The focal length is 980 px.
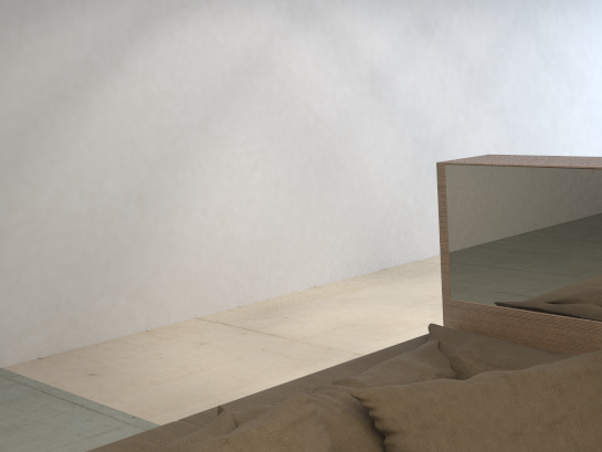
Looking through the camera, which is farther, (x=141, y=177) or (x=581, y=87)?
(x=581, y=87)

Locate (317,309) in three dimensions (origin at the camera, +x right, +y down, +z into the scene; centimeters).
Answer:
(8, 44, 529)

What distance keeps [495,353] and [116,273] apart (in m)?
3.06

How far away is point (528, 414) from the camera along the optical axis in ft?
5.56

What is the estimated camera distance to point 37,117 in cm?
440

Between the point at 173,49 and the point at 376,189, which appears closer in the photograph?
the point at 173,49

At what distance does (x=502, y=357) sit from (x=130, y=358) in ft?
9.02

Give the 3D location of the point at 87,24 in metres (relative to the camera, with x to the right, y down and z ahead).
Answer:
(-1.02, -0.96, 4.56)

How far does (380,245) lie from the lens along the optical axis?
629cm

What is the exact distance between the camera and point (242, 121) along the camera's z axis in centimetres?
534

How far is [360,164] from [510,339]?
3880mm

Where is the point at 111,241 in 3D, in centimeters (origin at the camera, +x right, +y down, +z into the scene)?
(-93, 8, 476)

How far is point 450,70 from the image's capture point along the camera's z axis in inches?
265

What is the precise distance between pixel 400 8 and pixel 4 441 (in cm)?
394

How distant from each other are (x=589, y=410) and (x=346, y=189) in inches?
171

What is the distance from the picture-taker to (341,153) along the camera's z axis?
5.96 meters

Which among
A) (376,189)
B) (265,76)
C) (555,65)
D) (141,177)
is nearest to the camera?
(141,177)

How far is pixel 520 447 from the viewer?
5.44 ft

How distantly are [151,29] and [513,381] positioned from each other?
352 cm

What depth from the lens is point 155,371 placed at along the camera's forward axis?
4253 mm

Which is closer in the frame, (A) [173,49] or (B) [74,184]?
(B) [74,184]

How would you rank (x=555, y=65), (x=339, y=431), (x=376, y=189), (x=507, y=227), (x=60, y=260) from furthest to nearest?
(x=555, y=65), (x=376, y=189), (x=60, y=260), (x=507, y=227), (x=339, y=431)

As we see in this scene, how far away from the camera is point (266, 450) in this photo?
4.87ft
